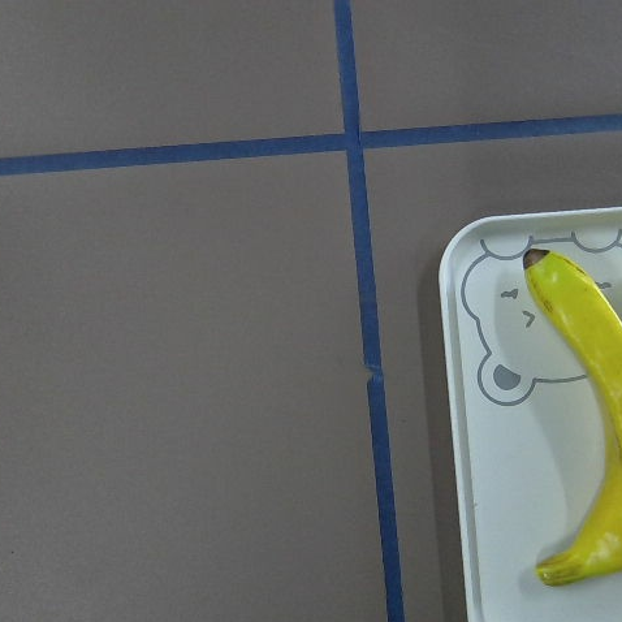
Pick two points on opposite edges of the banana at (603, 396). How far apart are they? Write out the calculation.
Actual span: about 16.2 cm
Edges: (599, 289), (611, 572)
Span in pixels = sqrt((611 - 599)^2 + (572 - 289)^2) = 283 px
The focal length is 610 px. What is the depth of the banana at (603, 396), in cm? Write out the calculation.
Depth = focal length * actual span / span in pixels = 610 * 16.2 / 283 = 34.9 cm
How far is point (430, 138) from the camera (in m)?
0.354
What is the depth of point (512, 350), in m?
0.358
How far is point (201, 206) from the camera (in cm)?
34.6
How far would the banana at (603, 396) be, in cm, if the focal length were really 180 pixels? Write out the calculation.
Depth = focal length * actual span / span in pixels = 180 * 16.2 / 283 = 10.3 cm
